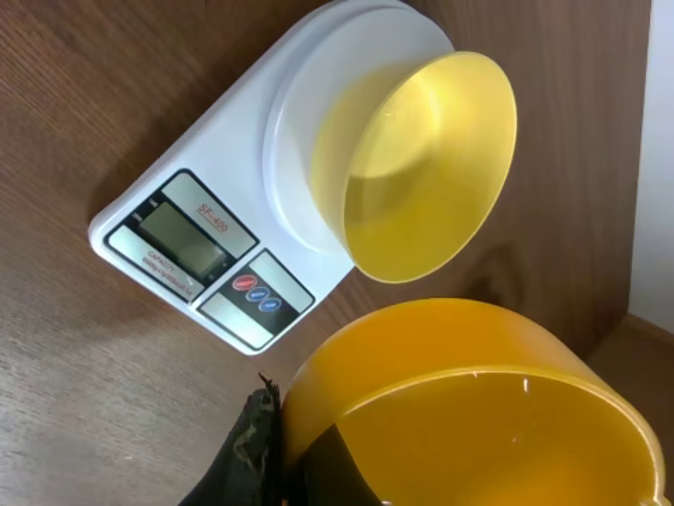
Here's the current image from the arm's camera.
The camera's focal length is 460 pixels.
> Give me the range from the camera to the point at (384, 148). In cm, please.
26.7 centimeters.
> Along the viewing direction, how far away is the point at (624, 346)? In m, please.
0.917 meters.
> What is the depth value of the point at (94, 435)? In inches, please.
11.0 inches.
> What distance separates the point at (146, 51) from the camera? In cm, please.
20.3 centimeters.
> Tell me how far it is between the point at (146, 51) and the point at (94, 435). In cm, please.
23.5 centimeters.
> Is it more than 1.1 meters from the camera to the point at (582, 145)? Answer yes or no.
No.
